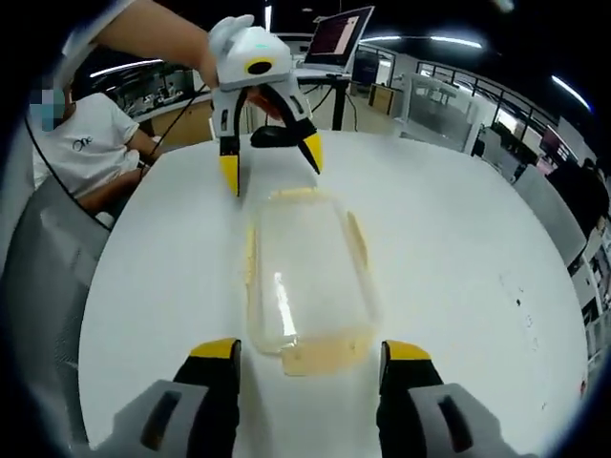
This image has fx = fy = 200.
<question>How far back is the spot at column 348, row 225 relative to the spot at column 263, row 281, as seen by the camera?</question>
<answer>0.051 m.</answer>
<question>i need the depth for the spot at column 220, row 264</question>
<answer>0.187 m.</answer>
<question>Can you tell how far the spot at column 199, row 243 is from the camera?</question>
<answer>0.203 m.</answer>
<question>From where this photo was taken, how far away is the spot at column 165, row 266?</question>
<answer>0.180 m.</answer>
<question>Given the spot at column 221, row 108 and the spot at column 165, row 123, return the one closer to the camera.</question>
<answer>The spot at column 221, row 108.</answer>
